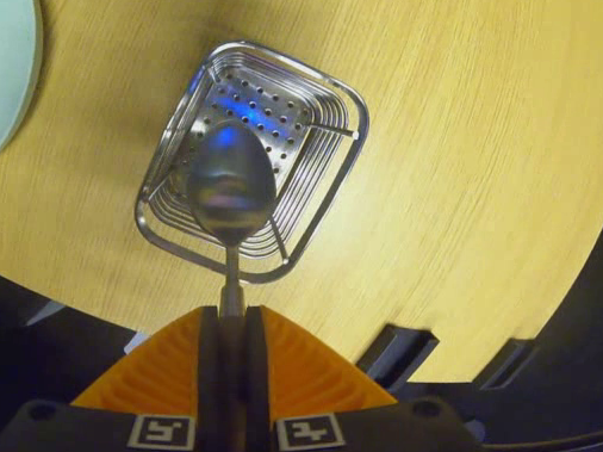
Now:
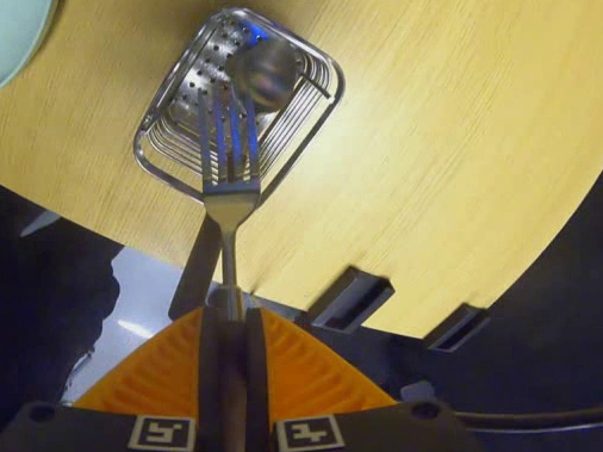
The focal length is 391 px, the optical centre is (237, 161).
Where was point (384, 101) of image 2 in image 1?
[400, 144]
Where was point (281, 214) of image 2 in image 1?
[308, 279]
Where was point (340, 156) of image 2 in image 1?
[363, 209]
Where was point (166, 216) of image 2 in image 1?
[180, 296]
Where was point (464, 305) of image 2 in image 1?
[510, 340]
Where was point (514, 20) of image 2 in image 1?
[511, 38]
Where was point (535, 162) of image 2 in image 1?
[558, 180]
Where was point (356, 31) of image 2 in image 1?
[360, 72]
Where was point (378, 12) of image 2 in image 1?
[378, 49]
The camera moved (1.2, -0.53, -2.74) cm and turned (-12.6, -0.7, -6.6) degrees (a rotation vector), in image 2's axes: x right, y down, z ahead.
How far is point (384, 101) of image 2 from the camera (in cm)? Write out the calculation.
Match in image 1: (400, 144)
Lens distortion: too large to triangulate
Depth: about 28.0 cm
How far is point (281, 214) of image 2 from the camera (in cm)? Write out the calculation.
Match in image 1: (308, 279)
Lens distortion: too large to triangulate
Depth: about 32.4 cm
